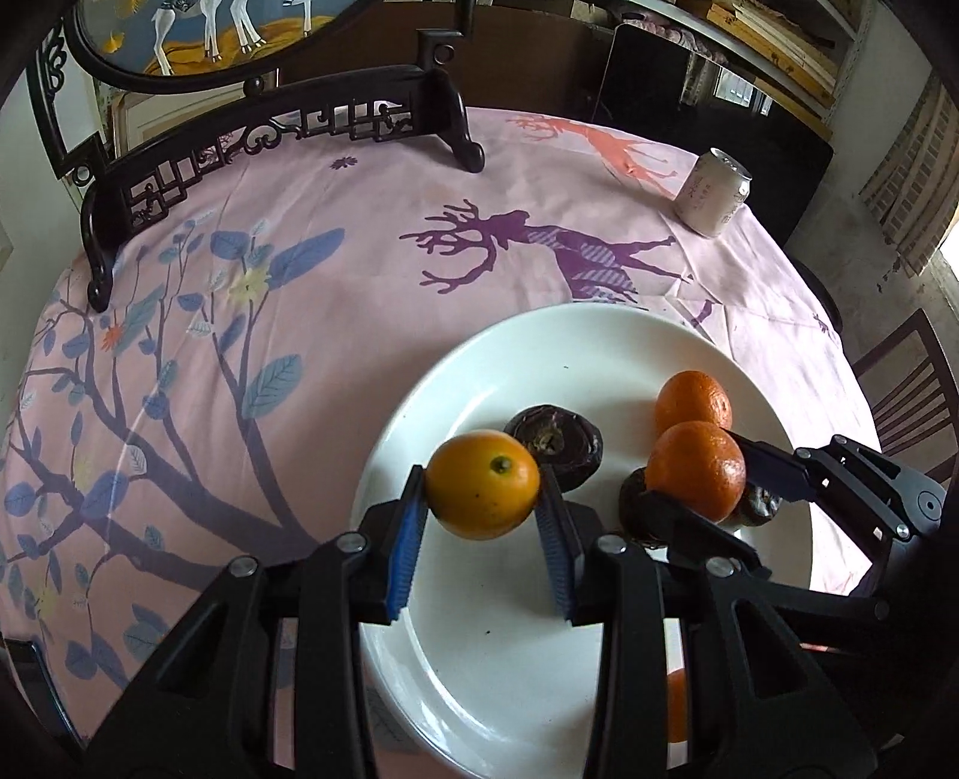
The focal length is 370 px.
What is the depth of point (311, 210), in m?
0.247
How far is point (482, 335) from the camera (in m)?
0.166
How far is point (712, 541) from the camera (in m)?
0.095
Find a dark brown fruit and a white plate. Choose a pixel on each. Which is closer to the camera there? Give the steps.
Dark brown fruit: pixel (561, 439), depth ≈ 15.5 cm
White plate: pixel (480, 669), depth ≈ 12.0 cm
Comparison: 12.0 < 15.5
Closer: white plate
